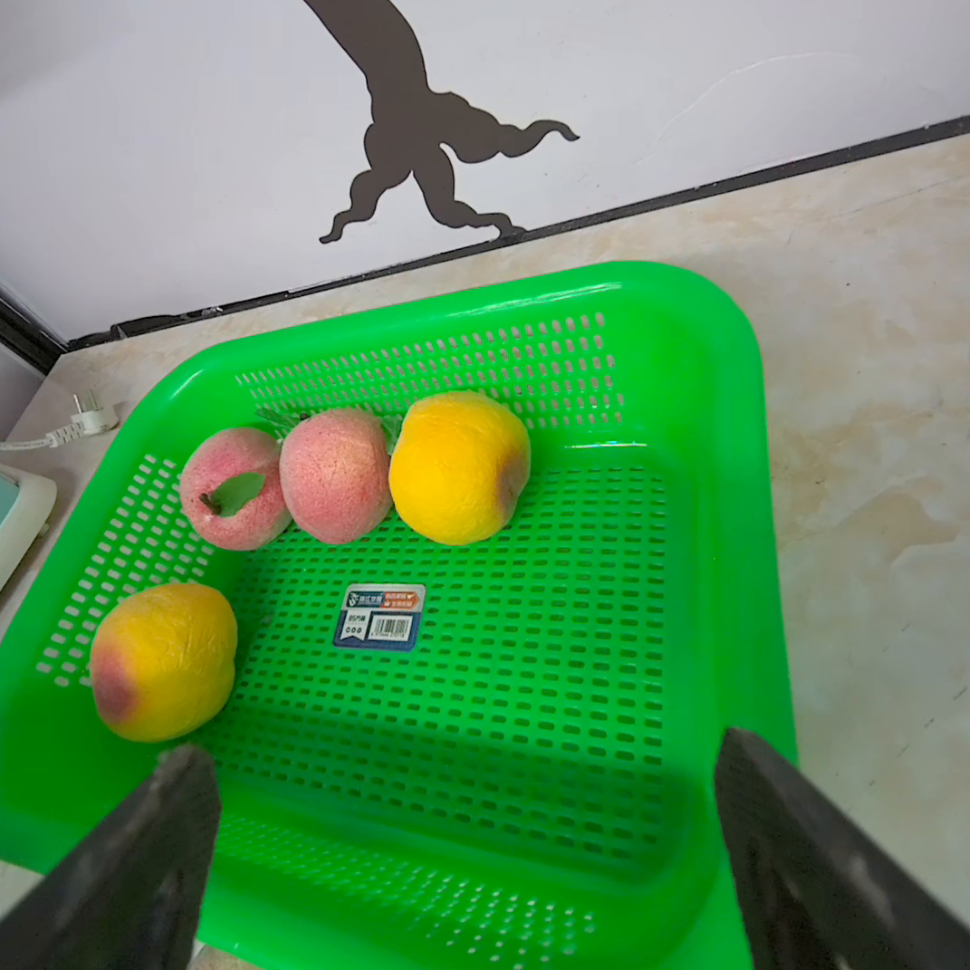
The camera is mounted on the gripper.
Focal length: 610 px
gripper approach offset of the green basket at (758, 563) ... 9.3 centimeters
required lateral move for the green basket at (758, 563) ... right
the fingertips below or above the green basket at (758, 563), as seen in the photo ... below
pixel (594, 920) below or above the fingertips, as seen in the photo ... below
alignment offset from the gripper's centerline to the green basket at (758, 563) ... right 9.2 centimeters, down 3.4 centimeters
